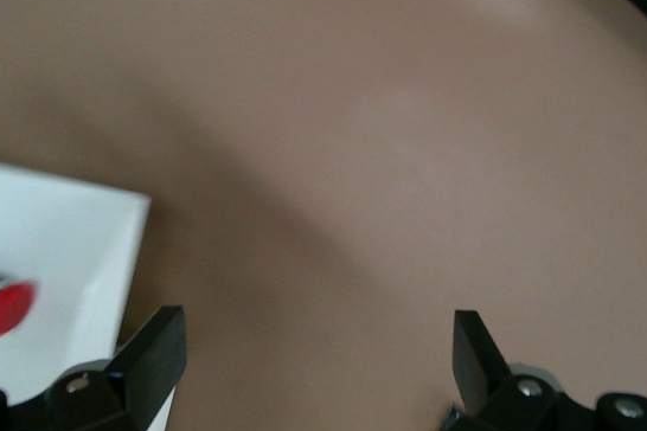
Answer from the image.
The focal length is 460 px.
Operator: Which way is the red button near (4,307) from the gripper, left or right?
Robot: left
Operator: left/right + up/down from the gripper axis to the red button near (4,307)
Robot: 0.313 metres to the left and 0.113 metres down
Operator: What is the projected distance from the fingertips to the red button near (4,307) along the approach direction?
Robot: 0.252 metres
